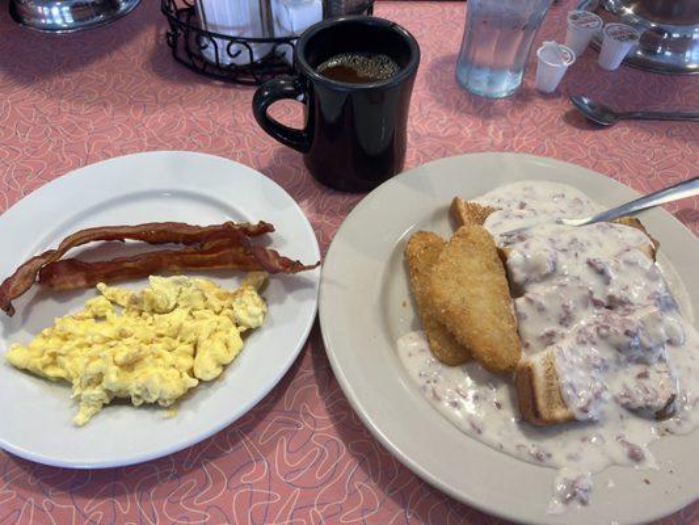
A gripper closing on the black coffee mug seen at (346, 109) needs an opening of about 9 cm.
The picture puts the creamer cup seen at (552, 66) at a depth of 56 cm.
Between the bacon strip seen at (165, 263) and the scrambled eggs seen at (146, 340), the bigger item is the bacon strip.
The estimate for the length of the creamer cup seen at (552, 66) is 4 cm.
